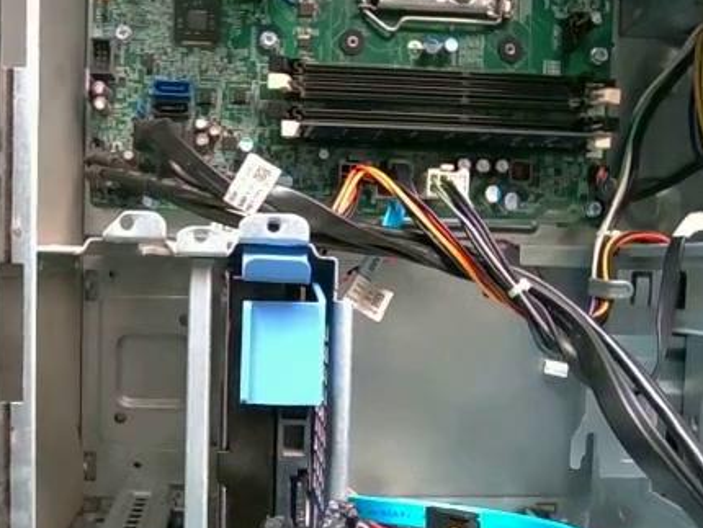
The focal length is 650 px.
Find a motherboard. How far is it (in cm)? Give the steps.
Location: (414, 33)
Endpoints: (89, 58), (610, 58)
Size in the image = 610 - 89 = 521 px
Actual size ≈ 24.2 cm
Distance from the camera = focal length * actual size / size in the image = 650 * 24.2 / 521 = 30.2 cm
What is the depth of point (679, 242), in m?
0.246
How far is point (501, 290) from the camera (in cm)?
25.2
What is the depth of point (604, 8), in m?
0.304
